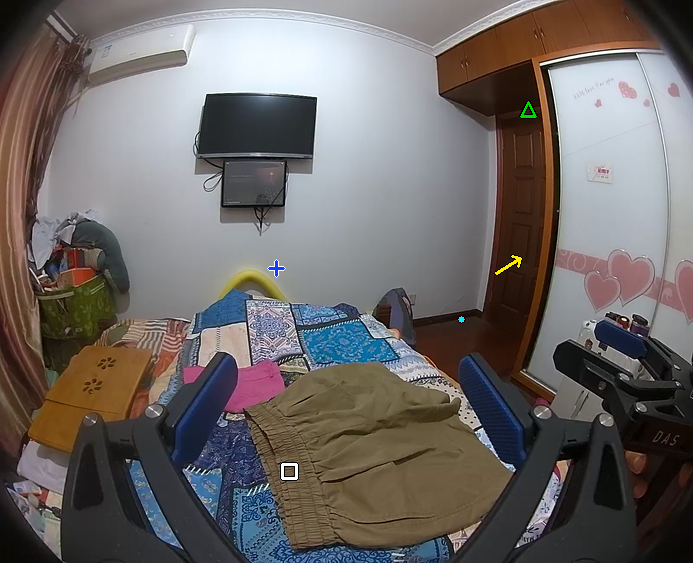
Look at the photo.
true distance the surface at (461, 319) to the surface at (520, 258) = 2.8 ft
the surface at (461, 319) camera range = 8.0 ft
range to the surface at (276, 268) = 5.6 ft
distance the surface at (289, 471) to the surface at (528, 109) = 9.0 ft
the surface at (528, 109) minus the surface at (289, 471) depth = 4.2 ft
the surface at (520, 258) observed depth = 6.5 ft
